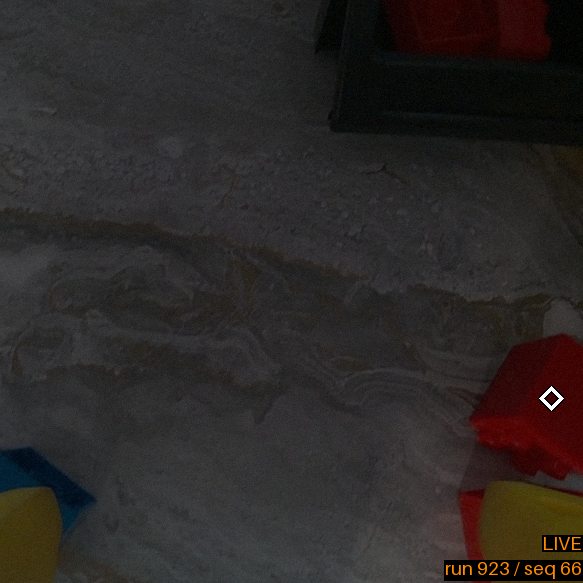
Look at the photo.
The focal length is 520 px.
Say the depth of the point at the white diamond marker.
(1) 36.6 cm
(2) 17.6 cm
2

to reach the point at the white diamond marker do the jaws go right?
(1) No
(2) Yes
2

